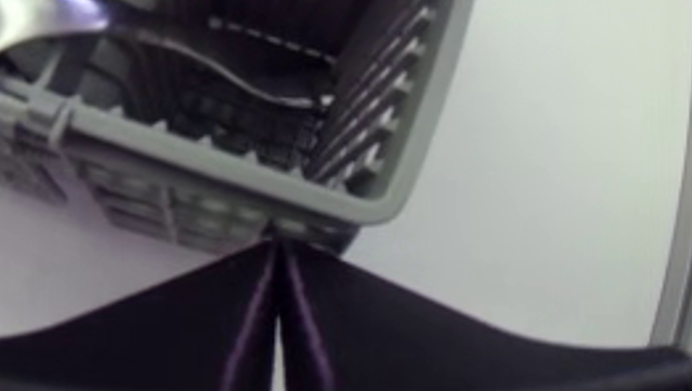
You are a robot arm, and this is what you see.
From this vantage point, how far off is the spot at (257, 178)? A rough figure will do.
10 centimeters
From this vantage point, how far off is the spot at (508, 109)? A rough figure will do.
23 centimeters
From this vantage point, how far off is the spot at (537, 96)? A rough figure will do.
24 centimeters
